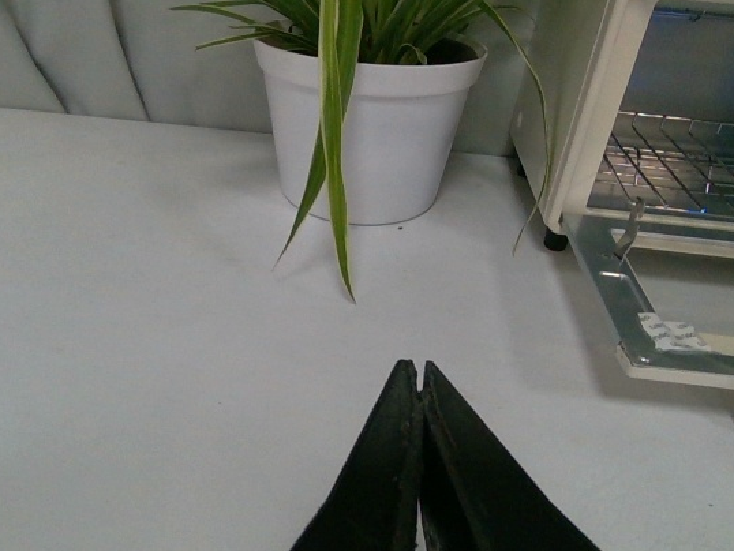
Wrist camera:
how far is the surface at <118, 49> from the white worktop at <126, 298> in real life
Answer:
33.1 cm.
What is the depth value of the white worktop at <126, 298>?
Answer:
34.9 cm.
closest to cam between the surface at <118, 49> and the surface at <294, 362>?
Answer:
The surface at <294, 362>.
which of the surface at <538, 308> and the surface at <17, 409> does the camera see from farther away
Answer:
The surface at <538, 308>.
